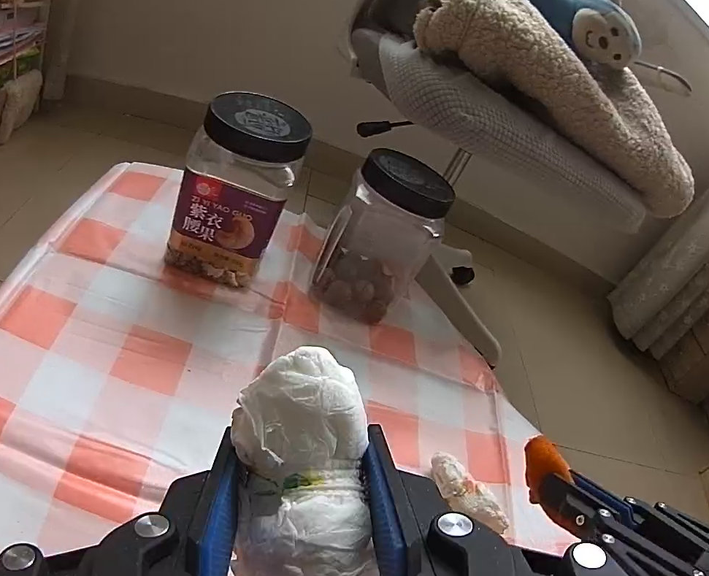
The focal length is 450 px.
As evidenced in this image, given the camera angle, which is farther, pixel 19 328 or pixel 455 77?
pixel 455 77

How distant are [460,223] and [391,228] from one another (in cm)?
107.1

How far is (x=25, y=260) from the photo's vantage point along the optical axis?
0.347 metres

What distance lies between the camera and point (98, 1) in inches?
35.47

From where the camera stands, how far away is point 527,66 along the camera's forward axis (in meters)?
0.450

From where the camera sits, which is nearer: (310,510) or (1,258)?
(310,510)

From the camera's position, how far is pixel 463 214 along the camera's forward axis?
4.612 ft

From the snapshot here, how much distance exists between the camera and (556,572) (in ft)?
0.214

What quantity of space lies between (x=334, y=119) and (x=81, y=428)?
1.125 m

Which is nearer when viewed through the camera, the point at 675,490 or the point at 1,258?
the point at 1,258

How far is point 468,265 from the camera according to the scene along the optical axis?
1.133 m

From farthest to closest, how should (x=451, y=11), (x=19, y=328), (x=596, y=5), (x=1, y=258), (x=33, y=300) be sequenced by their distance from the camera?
(x=1, y=258)
(x=596, y=5)
(x=451, y=11)
(x=33, y=300)
(x=19, y=328)

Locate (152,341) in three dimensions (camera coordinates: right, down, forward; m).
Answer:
(-0.170, 0.043, 0.350)

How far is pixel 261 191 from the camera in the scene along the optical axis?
0.365 m

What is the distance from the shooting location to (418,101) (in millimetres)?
474

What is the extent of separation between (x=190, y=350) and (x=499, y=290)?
105.6 centimetres

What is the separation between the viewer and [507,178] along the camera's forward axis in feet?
4.373

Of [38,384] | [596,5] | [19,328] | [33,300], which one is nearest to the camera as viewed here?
[38,384]

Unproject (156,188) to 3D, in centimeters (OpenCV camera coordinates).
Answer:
(-23.5, -12.4, 49.8)

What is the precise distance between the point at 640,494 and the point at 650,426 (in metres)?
0.327

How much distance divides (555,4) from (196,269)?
588mm

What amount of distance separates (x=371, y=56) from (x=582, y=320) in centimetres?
116.4

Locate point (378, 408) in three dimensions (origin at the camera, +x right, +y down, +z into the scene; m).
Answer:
(0.023, 0.109, 0.402)
